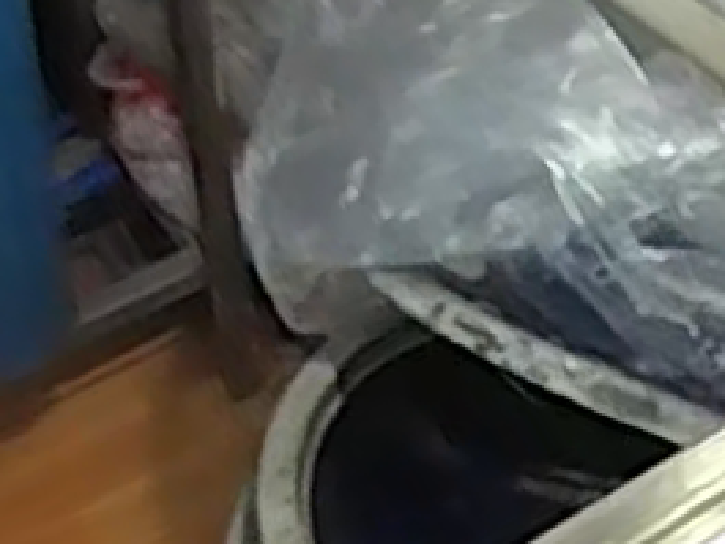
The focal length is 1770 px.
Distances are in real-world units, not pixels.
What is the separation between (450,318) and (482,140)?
0.093 m

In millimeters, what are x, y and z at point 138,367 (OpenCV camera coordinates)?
(-243, 103, 1948)

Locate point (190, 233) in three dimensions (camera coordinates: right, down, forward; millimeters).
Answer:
(-184, -42, 1901)

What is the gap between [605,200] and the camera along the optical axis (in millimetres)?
878

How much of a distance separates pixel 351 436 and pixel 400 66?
1.146 ft

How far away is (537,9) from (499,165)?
0.114m

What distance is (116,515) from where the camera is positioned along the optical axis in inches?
75.19

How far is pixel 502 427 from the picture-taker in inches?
47.66

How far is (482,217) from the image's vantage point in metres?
0.908

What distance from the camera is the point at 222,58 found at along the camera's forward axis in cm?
166.3

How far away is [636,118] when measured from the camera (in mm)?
903

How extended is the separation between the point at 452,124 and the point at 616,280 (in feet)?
0.385

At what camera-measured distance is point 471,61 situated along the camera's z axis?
93.2 centimetres

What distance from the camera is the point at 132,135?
184.3cm

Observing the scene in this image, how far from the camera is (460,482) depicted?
4.017 feet

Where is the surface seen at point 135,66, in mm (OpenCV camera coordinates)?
(-227, -205, 1766)

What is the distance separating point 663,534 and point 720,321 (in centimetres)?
25.7
